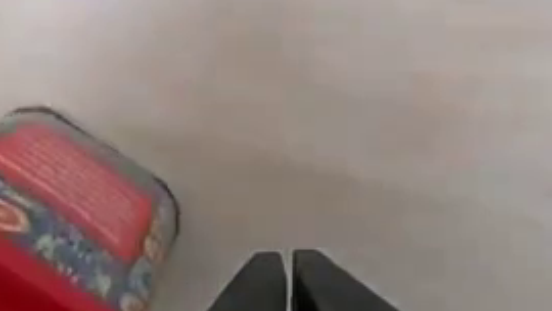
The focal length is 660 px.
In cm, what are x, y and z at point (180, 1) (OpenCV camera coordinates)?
(-2.1, -3.3, 14.1)

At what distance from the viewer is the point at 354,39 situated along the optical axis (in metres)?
0.146

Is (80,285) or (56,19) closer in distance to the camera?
(80,285)

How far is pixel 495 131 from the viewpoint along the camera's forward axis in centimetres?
15.2

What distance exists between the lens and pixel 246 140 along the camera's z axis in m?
0.148

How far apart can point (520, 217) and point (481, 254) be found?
0.039 ft

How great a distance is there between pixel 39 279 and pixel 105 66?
0.076 metres

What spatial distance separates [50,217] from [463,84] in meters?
0.096

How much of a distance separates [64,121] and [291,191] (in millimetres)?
53

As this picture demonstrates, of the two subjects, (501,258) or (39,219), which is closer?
(39,219)

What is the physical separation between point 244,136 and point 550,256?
0.076 meters

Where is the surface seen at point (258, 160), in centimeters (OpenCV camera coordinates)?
(-0.4, 0.1, 14.9)

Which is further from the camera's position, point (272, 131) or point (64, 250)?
point (272, 131)

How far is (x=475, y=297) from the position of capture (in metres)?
0.158

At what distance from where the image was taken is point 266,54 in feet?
0.475

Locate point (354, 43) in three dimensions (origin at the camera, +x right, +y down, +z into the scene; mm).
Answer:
(17, -24, 146)

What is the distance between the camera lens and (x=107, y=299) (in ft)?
0.271

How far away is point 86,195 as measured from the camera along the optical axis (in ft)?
0.363

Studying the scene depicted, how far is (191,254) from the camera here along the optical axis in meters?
0.151

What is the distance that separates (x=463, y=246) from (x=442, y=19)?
5.1 centimetres

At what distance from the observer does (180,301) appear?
0.153 metres
